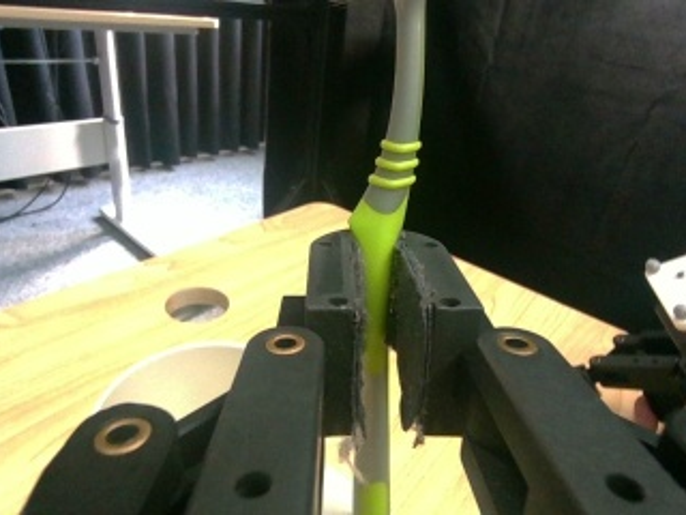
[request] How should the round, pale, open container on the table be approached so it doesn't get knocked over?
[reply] Slowly, from above, without bumping its rim
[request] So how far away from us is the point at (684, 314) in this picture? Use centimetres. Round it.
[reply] around 21 centimetres
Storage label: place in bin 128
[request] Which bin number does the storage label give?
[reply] The label says bin 128.
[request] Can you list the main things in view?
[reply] There is a black gripper, a slim green and grey object, a wooden tabletop with a round hole, a pale round container, dark curtains and another table in the background.
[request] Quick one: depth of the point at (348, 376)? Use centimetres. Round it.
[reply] around 8 centimetres
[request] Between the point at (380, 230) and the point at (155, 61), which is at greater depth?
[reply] the point at (155, 61)
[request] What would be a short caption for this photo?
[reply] Robot gripper holding a green and grey handle
